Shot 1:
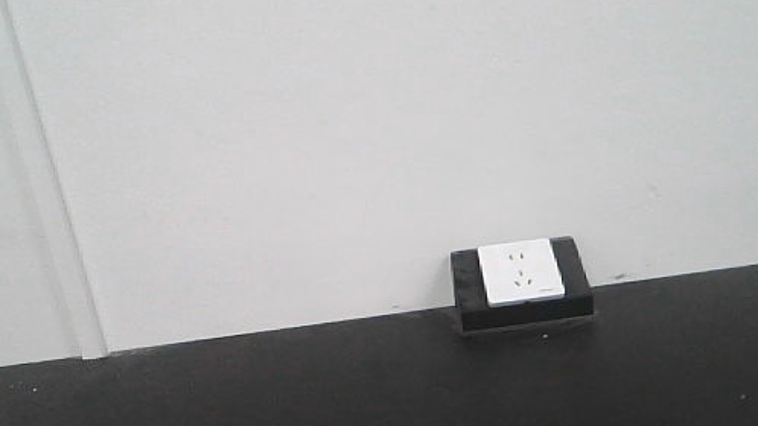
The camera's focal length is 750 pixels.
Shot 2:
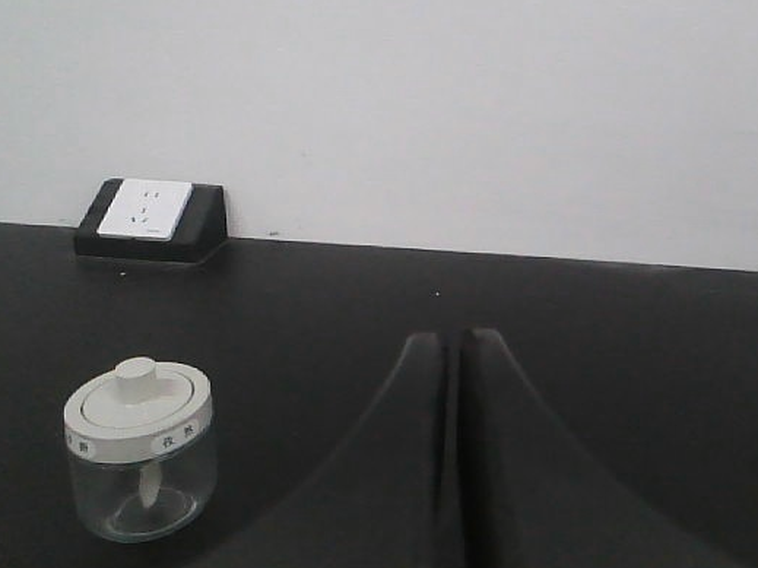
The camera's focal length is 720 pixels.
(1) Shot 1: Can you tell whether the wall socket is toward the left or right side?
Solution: right
